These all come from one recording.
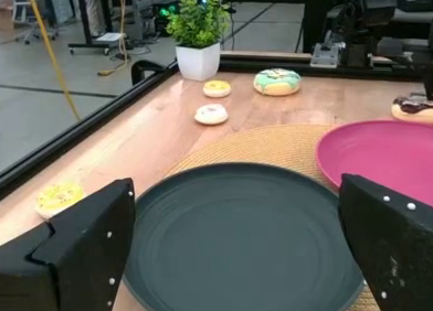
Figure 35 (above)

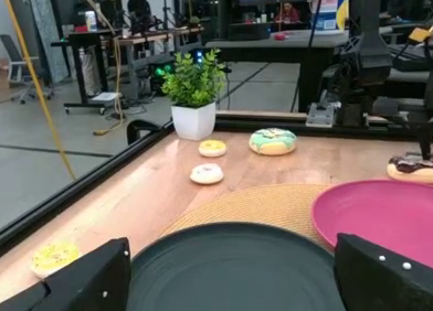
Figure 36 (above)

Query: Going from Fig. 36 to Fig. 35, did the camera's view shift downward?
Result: yes
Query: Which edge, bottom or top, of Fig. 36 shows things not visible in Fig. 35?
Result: top
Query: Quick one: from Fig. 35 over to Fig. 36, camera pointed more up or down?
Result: up
